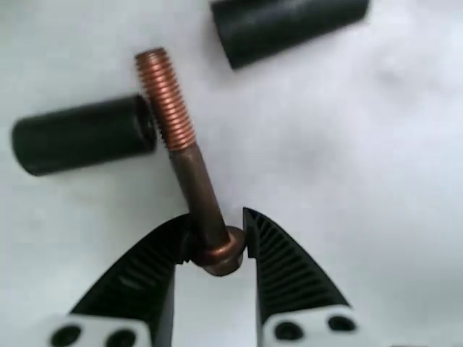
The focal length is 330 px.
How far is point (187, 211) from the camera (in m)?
0.13
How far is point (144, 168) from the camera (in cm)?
11.8
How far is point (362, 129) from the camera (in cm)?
11.5
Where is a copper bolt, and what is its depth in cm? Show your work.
Position in the image: (184, 152)
Edge pixels: (160, 47), (226, 274)
Size in the image = sqrt((226 - 160)^2 + (274 - 47)^2) = 236 px
True size: about 7.9 cm
Distance from the camera = focal length * true size / size in the image = 330 * 7.9 / 236 = 11.0 cm
